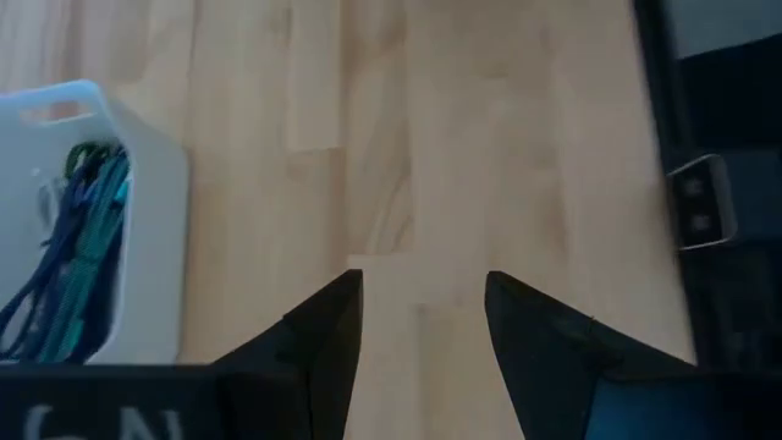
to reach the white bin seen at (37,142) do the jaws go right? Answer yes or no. No.
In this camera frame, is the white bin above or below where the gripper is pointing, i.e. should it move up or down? Up.
